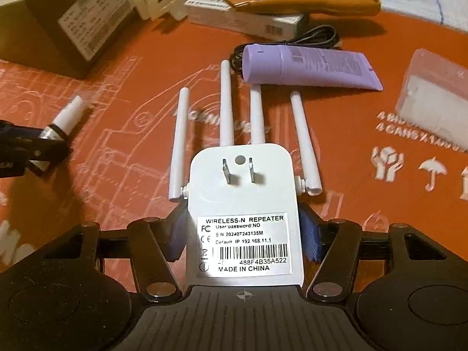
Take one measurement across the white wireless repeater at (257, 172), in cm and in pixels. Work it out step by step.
True size ≈ 8.7 cm
Edge pixels: (170, 172), (319, 173)
Apparent size = √((319 - 170)² + (173 - 172)²) = 149 px
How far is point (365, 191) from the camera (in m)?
0.171
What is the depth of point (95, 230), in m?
0.081
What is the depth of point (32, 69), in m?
0.317
